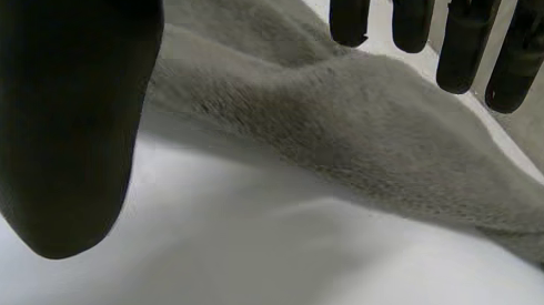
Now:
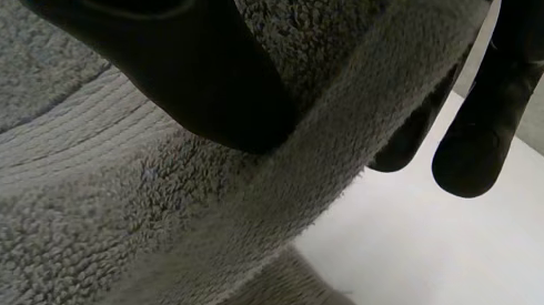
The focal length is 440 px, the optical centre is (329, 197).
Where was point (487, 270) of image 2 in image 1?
out of view
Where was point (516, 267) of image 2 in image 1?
out of view
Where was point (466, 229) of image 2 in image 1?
out of view
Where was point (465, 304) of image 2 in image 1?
out of view
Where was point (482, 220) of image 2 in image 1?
out of view
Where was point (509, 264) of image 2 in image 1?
out of view
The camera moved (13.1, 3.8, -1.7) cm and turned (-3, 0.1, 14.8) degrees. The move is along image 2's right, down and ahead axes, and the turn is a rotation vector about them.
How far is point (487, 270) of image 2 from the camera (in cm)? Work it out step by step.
Same point in image 1: out of view, so can't triangulate
Depth by eye ≈ 33.2 cm
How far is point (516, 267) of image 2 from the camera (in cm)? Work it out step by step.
Same point in image 1: out of view, so can't triangulate
Depth by eye ≈ 35.1 cm
